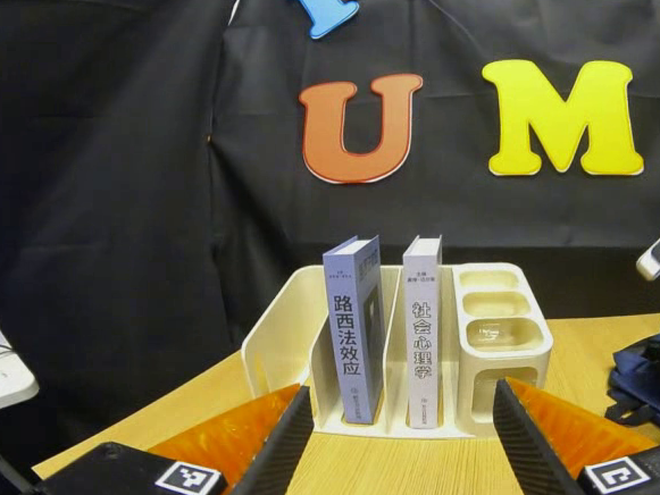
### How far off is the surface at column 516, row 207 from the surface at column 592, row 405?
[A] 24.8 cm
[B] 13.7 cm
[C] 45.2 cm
[C]

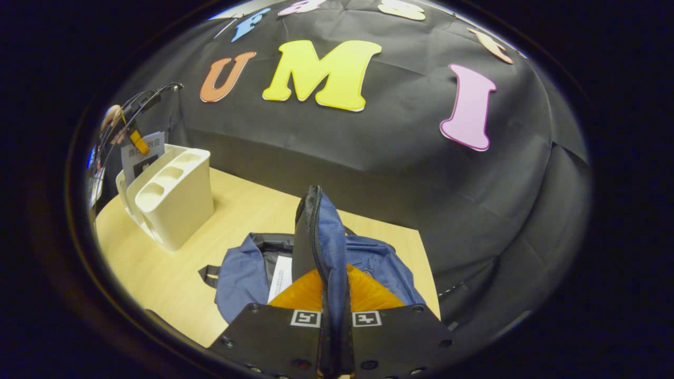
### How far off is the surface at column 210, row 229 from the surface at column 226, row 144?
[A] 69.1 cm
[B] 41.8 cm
[B]

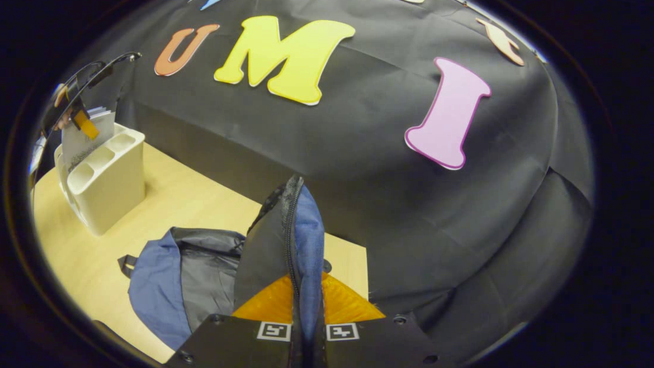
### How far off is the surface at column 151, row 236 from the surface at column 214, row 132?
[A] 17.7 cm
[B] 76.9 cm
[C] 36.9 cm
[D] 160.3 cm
[C]

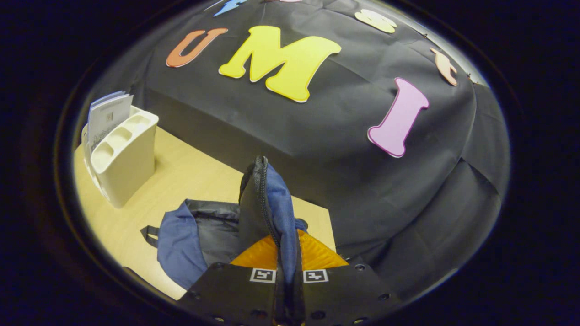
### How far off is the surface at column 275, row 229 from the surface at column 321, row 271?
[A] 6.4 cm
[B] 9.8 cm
[A]

